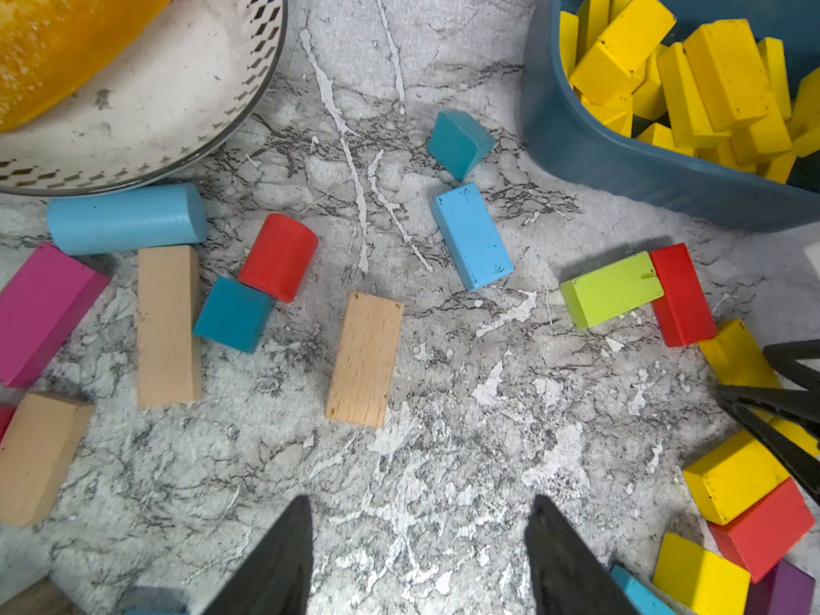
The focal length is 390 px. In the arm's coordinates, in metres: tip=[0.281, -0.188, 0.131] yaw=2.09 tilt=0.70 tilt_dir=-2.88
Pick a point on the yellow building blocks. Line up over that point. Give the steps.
Yellow building blocks: pixel (714, 75)
Going straight down, the gripper lands at: (366, 440)
Offset right in the picture ≈ 0.198 m
Offset up in the picture ≈ 0.197 m
Picture right, in the arm's axes = (cos(yaw), sin(yaw)) = (cos(2.09), sin(2.09)) = (-0.496, 0.868)
Picture up, in the arm's axes = (-sin(yaw), cos(yaw)) = (-0.868, -0.496)
Move = offset right · picture right + offset up · picture up = 0.198 · (-0.496, 0.868) + 0.197 · (-0.868, -0.496) = (-0.269, 0.074) m
Target = tip + move = (0.281, -0.188) + (-0.269, 0.074) = (0.012, -0.114) m
Length of the move = √((-0.269)² + 0.074²) = 0.279 m
Lined up already (within 0.02 m)? 0.279 ≥ 0.02, so no
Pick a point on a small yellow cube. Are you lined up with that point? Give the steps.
Small yellow cube: pixel (702, 578)
Going straight down, the gripper lands at: (366, 440)
Offset right in the picture ≈ 0.171 m
Offset up in the picture ≈ -0.064 m
Picture right, in the arm's axes = (cos(yaw), sin(yaw)) = (cos(2.09), sin(2.09)) = (-0.496, 0.868)
Picture up, in the arm's axes = (-sin(yaw), cos(yaw)) = (-0.868, -0.496)
Move = offset right · picture right + offset up · picture up = 0.171 · (-0.496, 0.868) + (-0.064) · (-0.868, -0.496) = (-0.029, 0.180) m
Target = tip + move = (0.281, -0.188) + (-0.029, 0.180) = (0.252, -0.008) m
Length of the move = √((-0.029)² + 0.180²) = 0.182 m
Lined up (within 0.02 m)? 0.182 ≥ 0.02, so no
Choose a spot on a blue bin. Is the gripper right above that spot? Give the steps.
Blue bin: pixel (629, 179)
Going straight down, the gripper lands at: (366, 440)
Offset right in the picture ≈ 0.150 m
Offset up in the picture ≈ 0.139 m
Picture right, in the arm's axes = (cos(yaw), sin(yaw)) = (cos(2.09), sin(2.09)) = (-0.496, 0.868)
Picture up, in the arm's axes = (-sin(yaw), cos(yaw)) = (-0.868, -0.496)
Move = offset right · picture right + offset up · picture up = 0.150 · (-0.496, 0.868) + 0.139 · (-0.868, -0.496) = (-0.195, 0.061) m
Target = tip + move = (0.281, -0.188) + (-0.195, 0.061) = (0.086, -0.127) m
Length of the move = √((-0.195)² + 0.061²) = 0.204 m
Lined up (within 0.02 m)? 0.204 ≥ 0.02, so no
